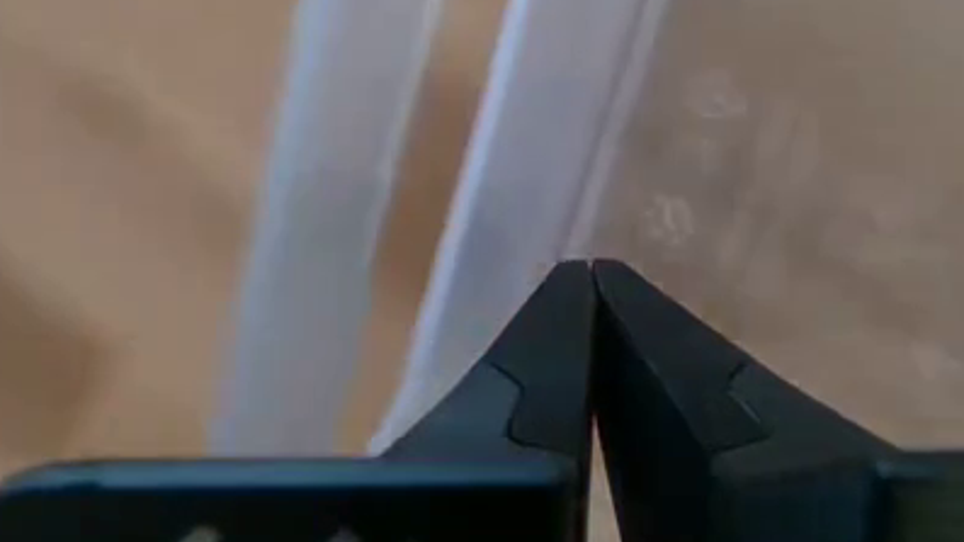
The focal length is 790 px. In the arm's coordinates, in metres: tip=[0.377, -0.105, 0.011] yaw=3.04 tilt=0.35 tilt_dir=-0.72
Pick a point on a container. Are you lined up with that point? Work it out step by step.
Container: at (887, 78)
Going straight down, the gripper lands at: (611, 260)
Error right in the image ≈ 0.039 m
Error up in the image ≈ 0.029 m
Image right, in the arm's axes = (cos(yaw), sin(yaw)) = (cos(3.04), sin(3.04)) = (-0.995, 0.101)
Image up, in the arm's axes = (-sin(yaw), cos(yaw)) = (-0.101, -0.995)
Move = error right * image right + error up * image up = 0.039 * (-0.995, 0.101) + 0.029 * (-0.101, -0.995) = (-0.042, -0.025) m
New position = tip + move = (0.377, -0.105) + (-0.042, -0.025) = (0.335, -0.130) m
Length of the move = sqrt((-0.042)^2 + (-0.025)^2) = 0.049 m
Lined up (within 0.02 m)? 0.049 >= 0.02, so no
